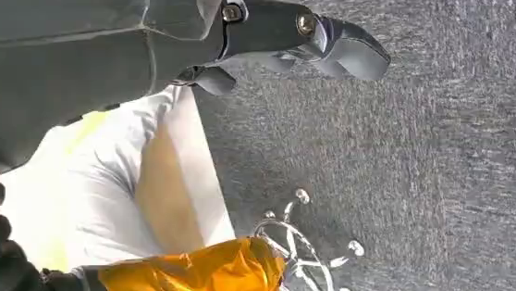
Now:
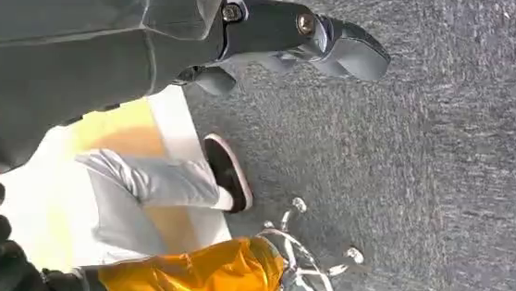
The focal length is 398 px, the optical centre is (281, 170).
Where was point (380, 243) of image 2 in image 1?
[382, 236]
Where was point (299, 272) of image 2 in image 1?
[299, 262]
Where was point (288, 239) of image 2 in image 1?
[289, 230]
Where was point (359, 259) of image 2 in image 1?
[359, 252]
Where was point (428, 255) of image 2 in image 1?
[429, 249]
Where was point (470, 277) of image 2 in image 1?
[470, 273]
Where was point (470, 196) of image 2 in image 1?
[474, 192]
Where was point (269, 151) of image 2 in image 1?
[274, 142]
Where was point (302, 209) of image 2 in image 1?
[305, 201]
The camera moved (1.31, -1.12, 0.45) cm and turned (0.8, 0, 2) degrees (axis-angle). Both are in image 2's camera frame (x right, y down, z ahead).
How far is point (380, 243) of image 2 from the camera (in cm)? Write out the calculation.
Same point in image 1: (382, 236)
Lens distortion: small
With the camera's turn undone = (382, 236) rotated by (-0.8, 0, -2) degrees = (385, 238)
Shift in x = 385 - 380 = 5 px, too small to triangulate
Depth by eye ~ 109.0 cm
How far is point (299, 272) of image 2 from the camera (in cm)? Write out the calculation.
Same point in image 1: (299, 262)
Lens distortion: small
With the camera's turn undone = (299, 262) rotated by (-0.8, 0, -2) degrees = (302, 267)
Shift in y = 267 - 272 = -5 px, too small to triangulate
Depth by eye ~ 136.9 cm
